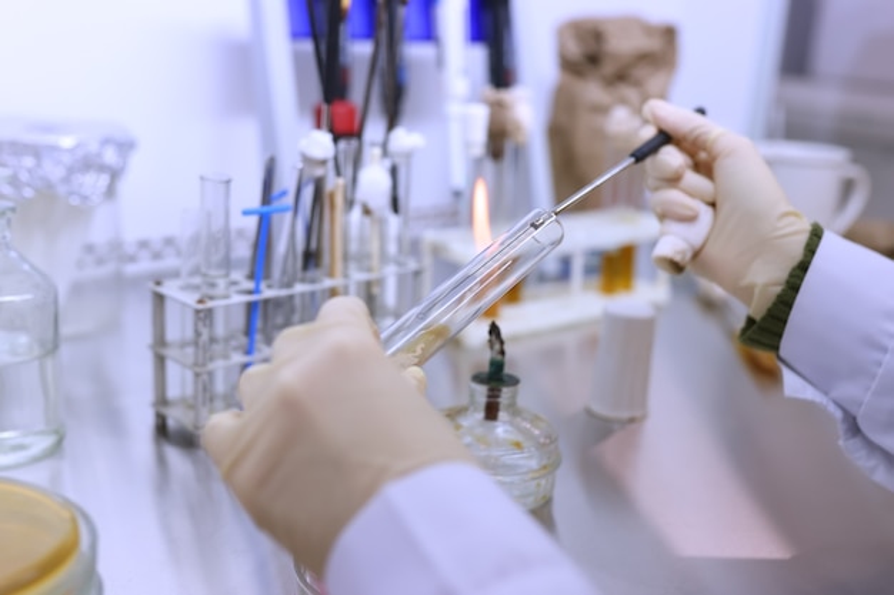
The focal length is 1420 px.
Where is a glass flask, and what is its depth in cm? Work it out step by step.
Position in the image: (510, 441)
Edge pixels: (471, 377), (550, 527)
Size in pixels = √((550 - 471)² + (527 - 377)²) = 170 px
True size ≈ 9.0 cm
Depth = focal length · true size / size in pixels = 1420 · 9.0 / 170 = 75.2 cm
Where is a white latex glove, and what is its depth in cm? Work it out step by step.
Position in the image: (326, 431)
Edge pixels: (257, 522), (383, 351)
Size in pixels = √((383 - 257)² + (522 - 351)²) = 212 px
True size ≈ 8.8 cm
Depth = focal length · true size / size in pixels = 1420 · 8.8 / 212 = 58.9 cm
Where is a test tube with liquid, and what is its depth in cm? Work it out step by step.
Position in the image: (620, 196)
Edge pixels: (617, 291), (623, 104)
Size in pixels = √((623 - 617)² + (291 - 104)²) = 187 px
True size ≈ 14.4 cm
Depth = focal length · true size / size in pixels = 1420 · 14.4 / 187 = 109.3 cm
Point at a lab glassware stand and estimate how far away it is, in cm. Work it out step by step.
Position in the image: (224, 336)
Edge pixels: (153, 373), (419, 261)
Size in pixels = √((419 - 153)² + (373 - 261)²) = 289 px
True size ≈ 16.3 cm
Depth = focal length · true size / size in pixels = 1420 · 16.3 / 289 = 80.1 cm
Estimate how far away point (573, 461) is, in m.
0.824
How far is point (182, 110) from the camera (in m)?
1.006
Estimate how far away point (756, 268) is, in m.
0.822
